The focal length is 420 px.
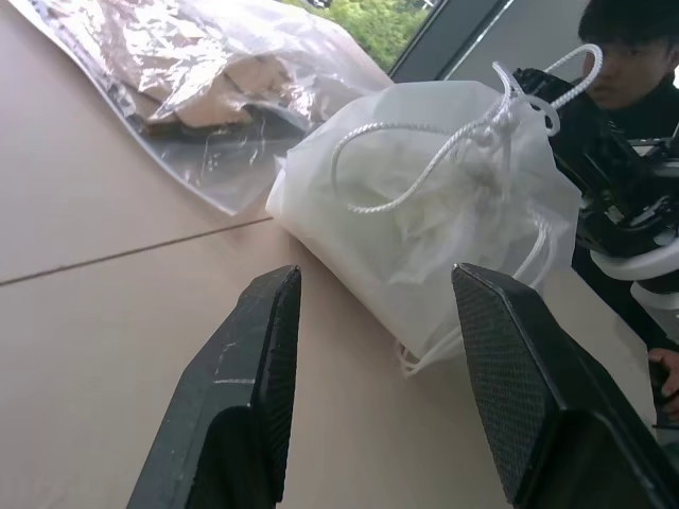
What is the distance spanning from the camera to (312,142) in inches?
9.63

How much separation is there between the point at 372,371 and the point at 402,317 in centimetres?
5.0

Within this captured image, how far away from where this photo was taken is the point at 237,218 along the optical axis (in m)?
0.272

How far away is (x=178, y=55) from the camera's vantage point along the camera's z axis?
11.58 inches

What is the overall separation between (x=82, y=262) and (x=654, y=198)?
277 millimetres

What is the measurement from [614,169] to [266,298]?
20.0 centimetres

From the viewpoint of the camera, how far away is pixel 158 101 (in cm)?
27.0

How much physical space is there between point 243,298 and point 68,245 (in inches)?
6.03

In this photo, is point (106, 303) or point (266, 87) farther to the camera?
point (266, 87)

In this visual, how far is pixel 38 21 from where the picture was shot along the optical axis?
271mm

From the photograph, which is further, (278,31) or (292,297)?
(278,31)

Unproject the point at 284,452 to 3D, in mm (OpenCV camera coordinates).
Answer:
(-9, 33, 71)

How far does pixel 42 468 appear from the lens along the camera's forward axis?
0.135m

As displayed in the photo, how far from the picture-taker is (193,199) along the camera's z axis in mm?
259

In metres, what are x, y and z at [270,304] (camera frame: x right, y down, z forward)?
(-0.013, 0.009, 0.076)

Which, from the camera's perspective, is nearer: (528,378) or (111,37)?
(528,378)

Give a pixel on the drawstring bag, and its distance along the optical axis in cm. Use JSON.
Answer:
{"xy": [446, 212], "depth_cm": 19.4}

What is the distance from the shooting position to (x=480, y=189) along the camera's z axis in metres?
0.186
